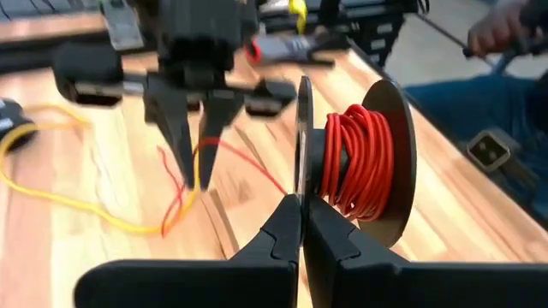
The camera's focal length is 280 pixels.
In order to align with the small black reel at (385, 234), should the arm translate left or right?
right
